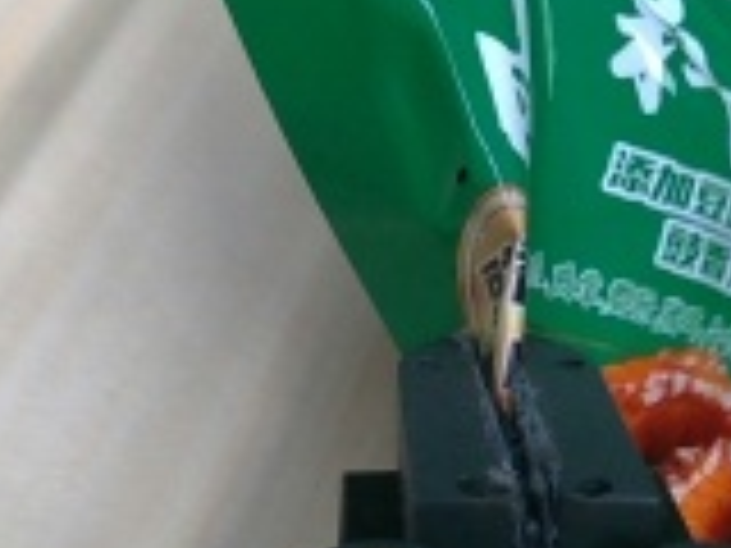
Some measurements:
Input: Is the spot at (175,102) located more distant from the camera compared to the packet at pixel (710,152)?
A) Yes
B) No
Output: A)
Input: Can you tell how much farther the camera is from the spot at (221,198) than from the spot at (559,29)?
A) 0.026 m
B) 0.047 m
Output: B)
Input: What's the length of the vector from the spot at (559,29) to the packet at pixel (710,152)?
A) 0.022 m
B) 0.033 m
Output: B)
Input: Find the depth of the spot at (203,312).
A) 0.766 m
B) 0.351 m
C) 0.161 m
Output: C)
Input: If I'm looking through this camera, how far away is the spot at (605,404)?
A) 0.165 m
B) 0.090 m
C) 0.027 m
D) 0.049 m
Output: B)
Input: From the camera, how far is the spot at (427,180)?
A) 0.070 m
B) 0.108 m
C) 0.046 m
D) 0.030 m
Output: B)
